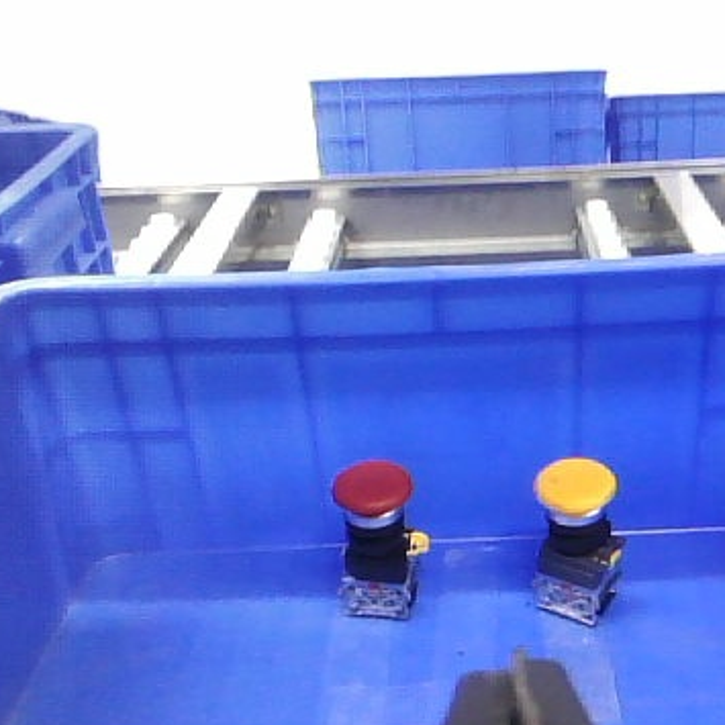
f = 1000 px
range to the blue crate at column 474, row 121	150.4 centimeters
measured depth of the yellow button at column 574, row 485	47.4 centimeters
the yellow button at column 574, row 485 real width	3.7 centimeters
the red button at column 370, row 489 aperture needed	3.7 centimeters
